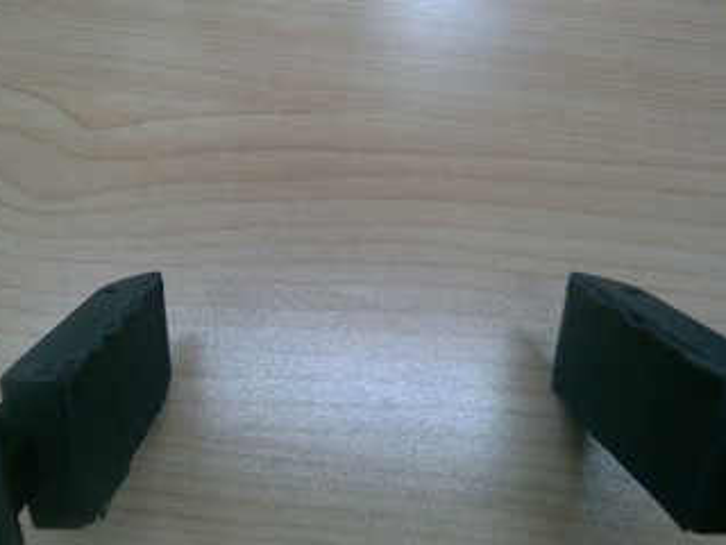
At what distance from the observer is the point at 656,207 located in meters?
0.131

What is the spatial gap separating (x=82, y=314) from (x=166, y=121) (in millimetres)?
80

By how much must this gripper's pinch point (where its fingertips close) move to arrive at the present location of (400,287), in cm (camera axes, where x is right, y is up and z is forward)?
(1.0, 0.5, 0.2)

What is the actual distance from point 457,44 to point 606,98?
0.153 feet

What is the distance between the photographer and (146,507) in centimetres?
8.8

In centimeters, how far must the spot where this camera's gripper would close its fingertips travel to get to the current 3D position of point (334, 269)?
1.1

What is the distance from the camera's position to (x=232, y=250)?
115 millimetres

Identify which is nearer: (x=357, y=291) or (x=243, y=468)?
(x=243, y=468)

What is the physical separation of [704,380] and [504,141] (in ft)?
0.289

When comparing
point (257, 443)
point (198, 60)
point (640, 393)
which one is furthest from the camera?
point (198, 60)

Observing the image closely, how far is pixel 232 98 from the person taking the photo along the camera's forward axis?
13.9 cm

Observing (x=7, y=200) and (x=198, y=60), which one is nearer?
(x=7, y=200)

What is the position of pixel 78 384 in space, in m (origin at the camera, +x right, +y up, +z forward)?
(-0.036, -0.014, 0.059)

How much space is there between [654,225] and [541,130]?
0.038 meters

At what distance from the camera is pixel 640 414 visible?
0.246ft

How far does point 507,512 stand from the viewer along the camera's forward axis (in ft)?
0.307

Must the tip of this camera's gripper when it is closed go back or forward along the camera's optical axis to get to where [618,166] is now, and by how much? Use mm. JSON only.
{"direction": "forward", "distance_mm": 24}

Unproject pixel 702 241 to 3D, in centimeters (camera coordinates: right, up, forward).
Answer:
(8.2, 0.7, 12.7)

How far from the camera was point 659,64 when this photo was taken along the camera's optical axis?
157mm

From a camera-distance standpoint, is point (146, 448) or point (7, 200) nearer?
point (146, 448)

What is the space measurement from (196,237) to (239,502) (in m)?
0.060

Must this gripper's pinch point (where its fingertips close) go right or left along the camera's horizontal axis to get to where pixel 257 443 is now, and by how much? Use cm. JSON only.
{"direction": "left", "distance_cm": 1.9}

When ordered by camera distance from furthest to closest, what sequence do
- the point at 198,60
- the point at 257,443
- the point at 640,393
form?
the point at 198,60
the point at 257,443
the point at 640,393

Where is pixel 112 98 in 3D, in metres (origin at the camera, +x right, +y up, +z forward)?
(-0.073, 0.050, 0.136)

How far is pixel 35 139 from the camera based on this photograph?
0.415ft

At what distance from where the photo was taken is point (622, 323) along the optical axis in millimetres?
77

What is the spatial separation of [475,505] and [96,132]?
0.426 ft
